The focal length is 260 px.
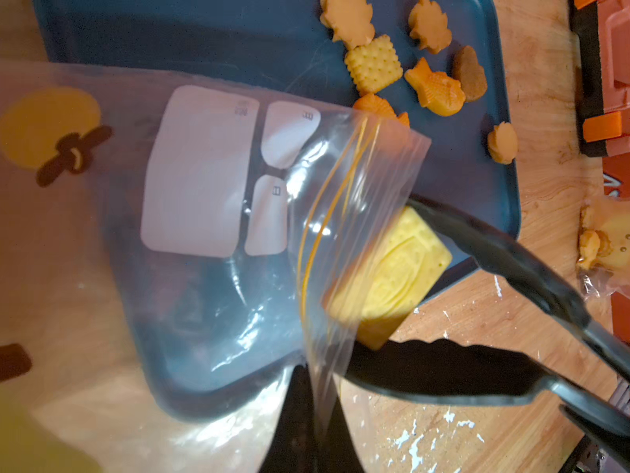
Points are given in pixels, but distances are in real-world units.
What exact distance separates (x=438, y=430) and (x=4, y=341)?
324 millimetres

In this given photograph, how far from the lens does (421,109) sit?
24.0 cm

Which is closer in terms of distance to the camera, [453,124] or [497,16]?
[453,124]

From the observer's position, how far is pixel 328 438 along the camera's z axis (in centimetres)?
6.7

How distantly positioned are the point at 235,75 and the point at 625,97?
548 millimetres

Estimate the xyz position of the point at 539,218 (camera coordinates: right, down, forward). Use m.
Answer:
(0.309, -0.024, 0.362)

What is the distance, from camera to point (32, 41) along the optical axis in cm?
11.7

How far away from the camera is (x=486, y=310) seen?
299mm

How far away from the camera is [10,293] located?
11.8 centimetres

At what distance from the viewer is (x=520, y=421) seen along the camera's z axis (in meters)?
0.34

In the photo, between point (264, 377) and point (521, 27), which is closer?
point (264, 377)

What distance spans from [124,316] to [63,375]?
33mm

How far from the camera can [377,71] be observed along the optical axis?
200mm

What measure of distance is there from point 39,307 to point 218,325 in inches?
3.15

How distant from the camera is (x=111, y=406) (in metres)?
0.14

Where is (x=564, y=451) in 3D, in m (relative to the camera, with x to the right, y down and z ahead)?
(0.378, 0.304, 0.408)

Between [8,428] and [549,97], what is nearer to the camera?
[8,428]
